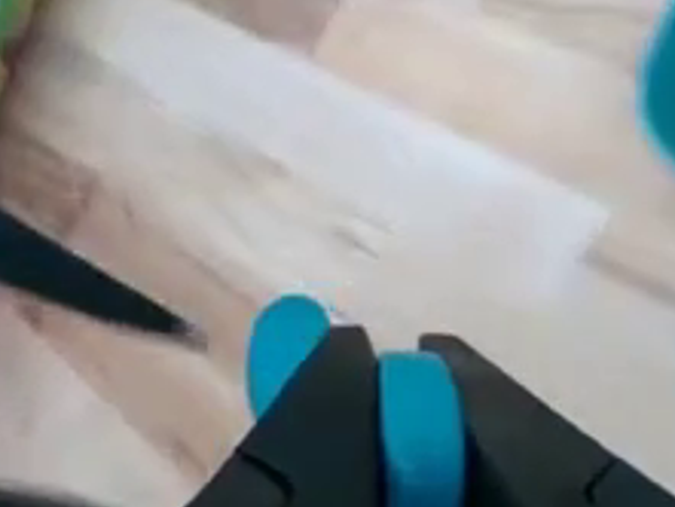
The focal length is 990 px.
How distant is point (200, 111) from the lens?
448 mm

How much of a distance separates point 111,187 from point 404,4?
17.0cm

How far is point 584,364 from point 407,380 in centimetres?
24.7

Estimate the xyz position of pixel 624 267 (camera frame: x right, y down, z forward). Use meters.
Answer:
(0.093, 0.004, 0.324)

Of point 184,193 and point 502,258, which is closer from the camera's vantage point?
point 502,258

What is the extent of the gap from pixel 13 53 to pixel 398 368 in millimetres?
481

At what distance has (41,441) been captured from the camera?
463 millimetres

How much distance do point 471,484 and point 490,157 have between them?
0.956 ft

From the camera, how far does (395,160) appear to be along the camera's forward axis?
1.253 ft

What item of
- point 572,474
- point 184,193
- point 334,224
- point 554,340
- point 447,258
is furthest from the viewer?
point 184,193

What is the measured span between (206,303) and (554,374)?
0.520 feet

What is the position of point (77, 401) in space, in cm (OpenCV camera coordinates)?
(-11.9, 6.8, 45.4)

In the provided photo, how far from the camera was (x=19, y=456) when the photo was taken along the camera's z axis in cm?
46.9

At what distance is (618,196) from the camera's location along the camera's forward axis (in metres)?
0.33

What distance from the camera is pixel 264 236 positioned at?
0.41 m

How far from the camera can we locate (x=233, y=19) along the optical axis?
44.7 centimetres

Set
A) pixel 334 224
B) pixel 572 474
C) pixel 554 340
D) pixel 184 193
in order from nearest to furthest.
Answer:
pixel 572 474, pixel 554 340, pixel 334 224, pixel 184 193

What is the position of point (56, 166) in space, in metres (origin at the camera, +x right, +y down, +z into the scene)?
(-0.143, -0.044, 0.497)

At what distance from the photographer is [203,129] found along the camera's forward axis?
44.5 centimetres

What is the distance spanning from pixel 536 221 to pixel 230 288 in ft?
0.45

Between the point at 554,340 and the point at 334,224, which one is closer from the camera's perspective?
the point at 554,340

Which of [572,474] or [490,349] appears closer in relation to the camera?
[572,474]

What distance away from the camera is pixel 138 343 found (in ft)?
1.44
